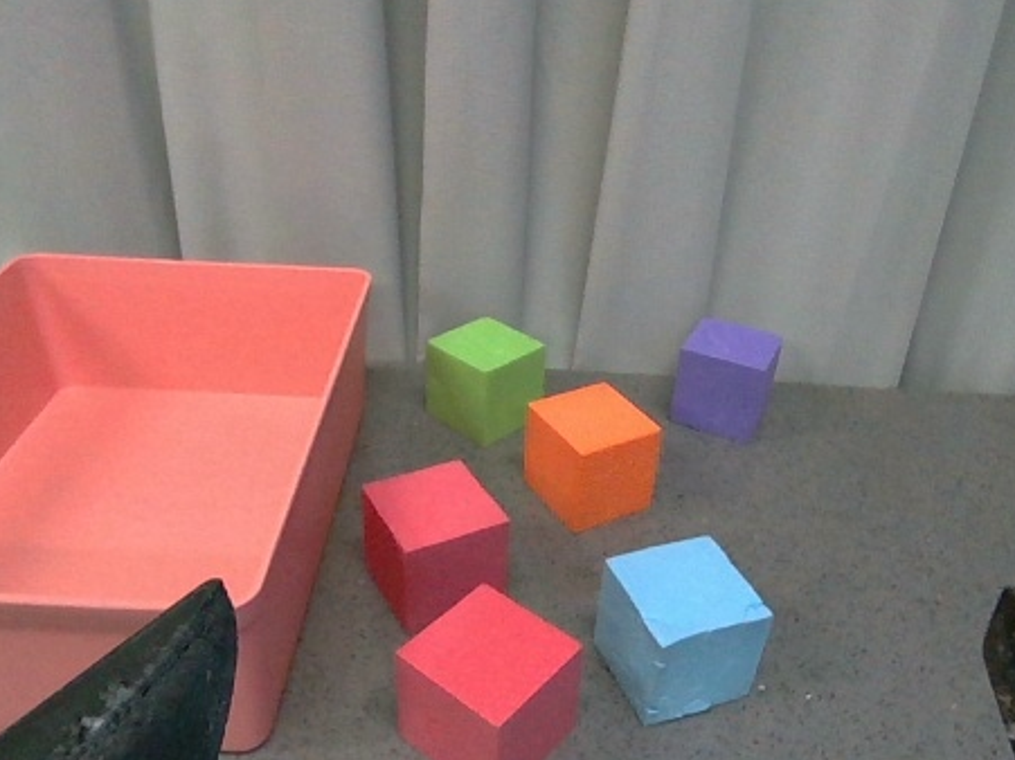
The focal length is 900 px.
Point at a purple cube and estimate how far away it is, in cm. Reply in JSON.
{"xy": [730, 358], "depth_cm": 62.6}
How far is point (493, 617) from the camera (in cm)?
40.8
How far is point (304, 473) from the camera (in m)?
0.429
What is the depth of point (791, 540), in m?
0.561
